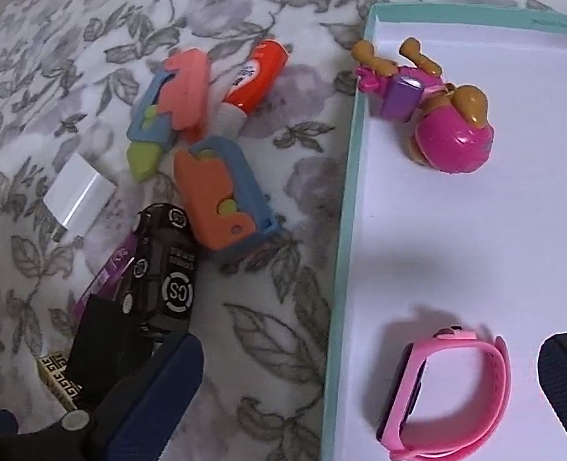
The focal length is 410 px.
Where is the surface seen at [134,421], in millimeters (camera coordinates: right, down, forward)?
(-34, 41, 78)

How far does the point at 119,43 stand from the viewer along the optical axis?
329 mm

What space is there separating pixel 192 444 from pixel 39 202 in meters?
0.221

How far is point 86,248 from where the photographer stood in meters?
0.253

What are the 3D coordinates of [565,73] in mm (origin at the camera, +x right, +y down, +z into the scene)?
(170, -99, 193)

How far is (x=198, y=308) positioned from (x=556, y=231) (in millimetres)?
189

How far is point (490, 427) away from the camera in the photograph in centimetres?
13.7

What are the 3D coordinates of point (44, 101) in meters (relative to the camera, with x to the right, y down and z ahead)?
(-0.245, -0.121, 0.340)

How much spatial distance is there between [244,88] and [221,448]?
201mm

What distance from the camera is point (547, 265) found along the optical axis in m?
0.163

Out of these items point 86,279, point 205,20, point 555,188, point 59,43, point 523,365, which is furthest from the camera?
point 59,43

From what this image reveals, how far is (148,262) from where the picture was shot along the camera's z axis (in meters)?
0.195

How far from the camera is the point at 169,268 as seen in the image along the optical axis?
0.192 meters

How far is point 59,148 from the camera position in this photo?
0.301 meters

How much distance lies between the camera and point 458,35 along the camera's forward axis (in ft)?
0.714

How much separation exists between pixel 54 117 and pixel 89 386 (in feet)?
0.774

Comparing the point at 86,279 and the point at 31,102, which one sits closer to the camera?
the point at 86,279

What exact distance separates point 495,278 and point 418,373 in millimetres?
60

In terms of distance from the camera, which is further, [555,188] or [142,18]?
[142,18]

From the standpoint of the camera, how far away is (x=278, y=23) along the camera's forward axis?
0.274m

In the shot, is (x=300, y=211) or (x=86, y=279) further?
(x=86, y=279)

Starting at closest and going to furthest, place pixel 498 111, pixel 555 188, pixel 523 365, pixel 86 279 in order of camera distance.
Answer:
pixel 523 365 → pixel 555 188 → pixel 498 111 → pixel 86 279

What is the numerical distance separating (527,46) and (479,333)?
0.604 feet
